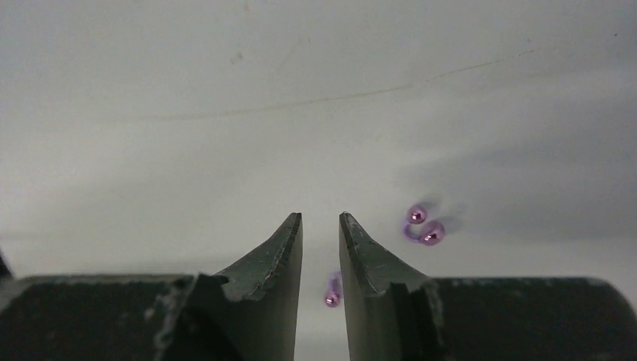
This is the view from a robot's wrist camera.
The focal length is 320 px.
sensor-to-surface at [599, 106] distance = 199 mm.
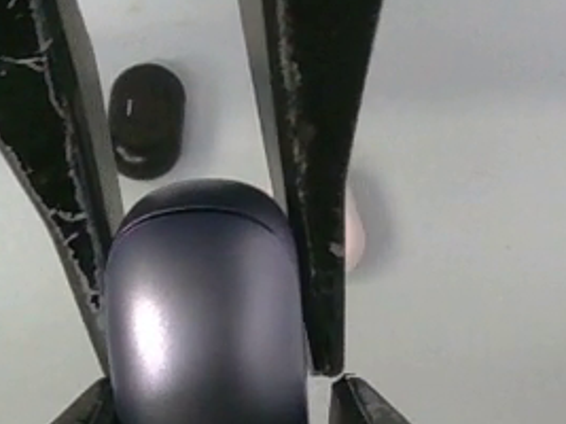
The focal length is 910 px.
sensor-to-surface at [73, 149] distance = 126 mm.
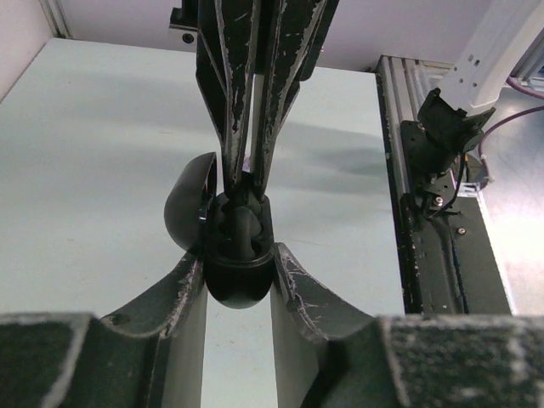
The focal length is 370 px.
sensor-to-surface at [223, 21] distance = 132 mm.
